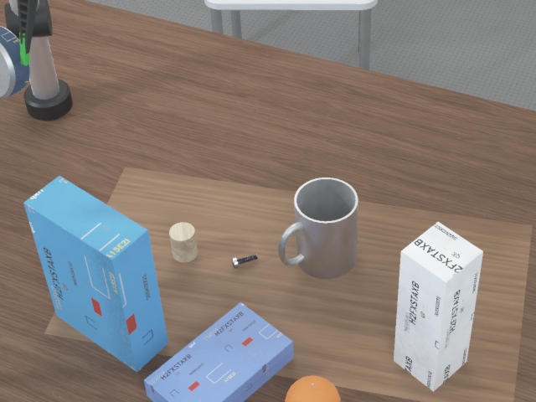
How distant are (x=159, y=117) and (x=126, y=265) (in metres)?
0.517

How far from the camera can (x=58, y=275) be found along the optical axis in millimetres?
1358

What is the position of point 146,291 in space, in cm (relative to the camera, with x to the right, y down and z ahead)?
(-14.8, 10.9, 130.8)

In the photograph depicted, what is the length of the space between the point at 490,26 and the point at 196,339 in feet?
7.333

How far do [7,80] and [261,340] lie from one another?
1.458ft

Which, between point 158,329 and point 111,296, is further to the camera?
point 158,329

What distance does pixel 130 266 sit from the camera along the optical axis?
49.49 inches

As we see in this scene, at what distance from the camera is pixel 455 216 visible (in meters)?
1.545

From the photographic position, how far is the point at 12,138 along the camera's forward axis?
1704mm

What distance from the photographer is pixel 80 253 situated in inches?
49.99

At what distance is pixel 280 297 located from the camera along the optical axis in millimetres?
1454

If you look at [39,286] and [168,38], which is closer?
[39,286]

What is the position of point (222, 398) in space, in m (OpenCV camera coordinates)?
(-0.055, 0.238, 1.301)

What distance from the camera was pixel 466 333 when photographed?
4.311 feet

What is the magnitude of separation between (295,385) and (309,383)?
1.9 centimetres

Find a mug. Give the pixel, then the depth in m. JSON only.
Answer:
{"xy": [323, 239], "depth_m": 1.416}

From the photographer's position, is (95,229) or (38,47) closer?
(95,229)

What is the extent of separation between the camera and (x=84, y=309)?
1369 mm
